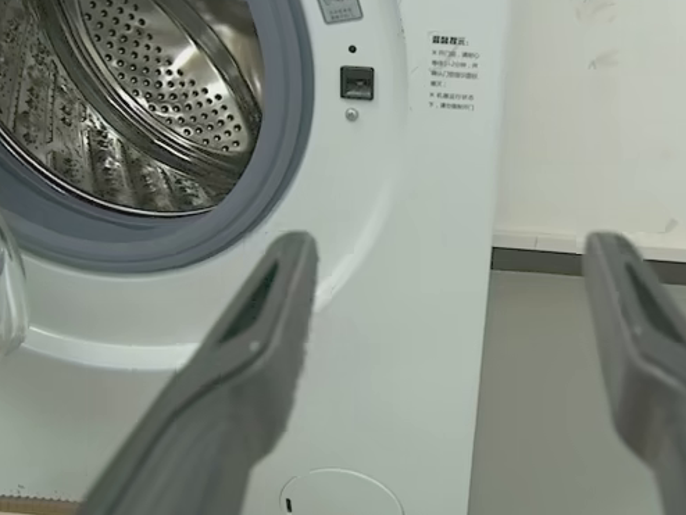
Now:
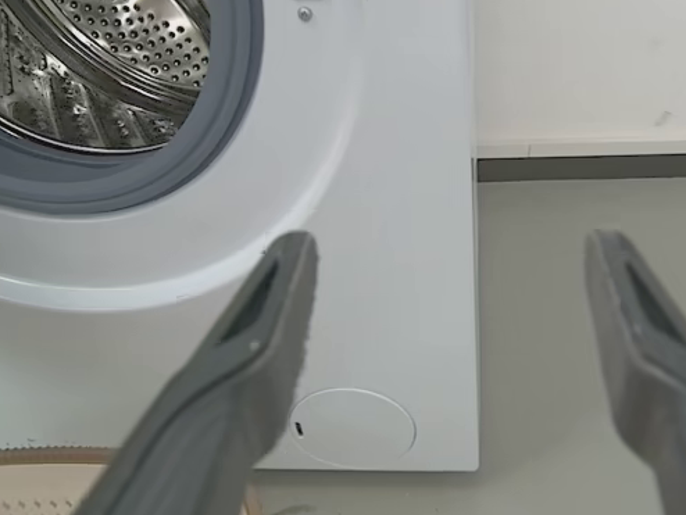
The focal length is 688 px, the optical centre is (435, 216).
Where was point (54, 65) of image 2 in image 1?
[93, 118]
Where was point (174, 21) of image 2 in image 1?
[212, 88]
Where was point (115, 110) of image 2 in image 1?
[146, 166]
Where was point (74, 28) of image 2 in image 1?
[118, 86]
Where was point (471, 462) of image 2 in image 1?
out of view
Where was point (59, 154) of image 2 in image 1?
[94, 210]
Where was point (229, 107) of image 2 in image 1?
[269, 189]
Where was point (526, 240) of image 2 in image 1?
[527, 332]
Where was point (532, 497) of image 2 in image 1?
out of view
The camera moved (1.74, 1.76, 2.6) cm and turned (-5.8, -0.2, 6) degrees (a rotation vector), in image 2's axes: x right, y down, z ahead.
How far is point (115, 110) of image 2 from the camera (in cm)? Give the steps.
In image 1: (146, 166)
Lens distortion: small
Without the rotation = (146, 166) rotated by (5.8, 0.2, -6) degrees = (139, 126)
Shift in x = 139 - 115 = 24 px
Pixels from centre = 139 - 435 = -296 px
Depth = (focal length * move right - pixels from centre * move ahead) / shift = (688 * 1.74 - (-296) * 2.6) / 24 = (1197.12 - (-769.6)) / 24 = 1966.72 / 24 = 81.9 cm
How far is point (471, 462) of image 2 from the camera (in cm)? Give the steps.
In image 1: out of view, so can't triangulate
Estimated depth: about 64.7 cm
